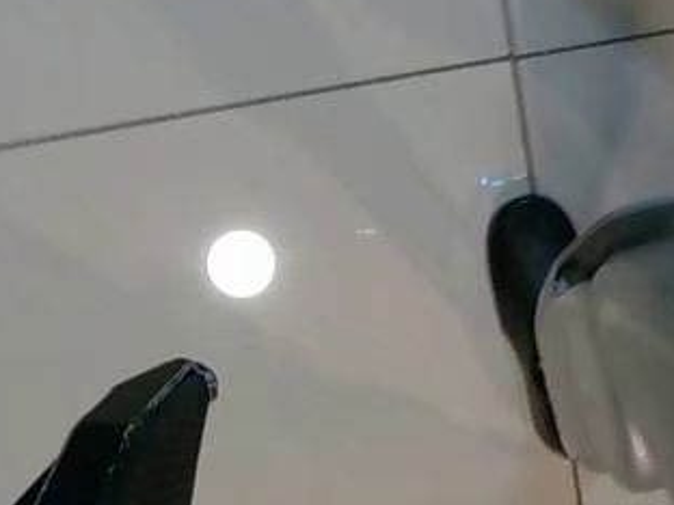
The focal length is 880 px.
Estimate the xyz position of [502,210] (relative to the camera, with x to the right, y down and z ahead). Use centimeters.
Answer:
(11.3, -2.9, 59.5)

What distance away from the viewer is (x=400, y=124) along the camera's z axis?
0.607 metres

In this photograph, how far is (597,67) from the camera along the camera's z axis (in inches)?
23.37

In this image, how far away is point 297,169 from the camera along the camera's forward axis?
61.5 centimetres

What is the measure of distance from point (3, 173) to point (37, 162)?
2.6 cm

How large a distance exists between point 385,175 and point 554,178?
11.7 centimetres

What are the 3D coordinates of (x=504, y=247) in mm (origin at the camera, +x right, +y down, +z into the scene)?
(112, -4, 581)

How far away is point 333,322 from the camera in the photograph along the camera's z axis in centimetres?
62.1

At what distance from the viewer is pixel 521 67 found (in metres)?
0.598

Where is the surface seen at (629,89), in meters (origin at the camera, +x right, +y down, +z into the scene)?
(0.201, -0.112, 0.593)

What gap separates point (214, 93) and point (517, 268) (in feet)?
0.780

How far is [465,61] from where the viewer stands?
0.602 m

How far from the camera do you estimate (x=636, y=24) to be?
1.929ft

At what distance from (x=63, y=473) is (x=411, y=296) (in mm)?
536

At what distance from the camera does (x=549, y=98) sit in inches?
23.56

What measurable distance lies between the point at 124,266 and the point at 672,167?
0.388 m

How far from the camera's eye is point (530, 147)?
0.603 meters
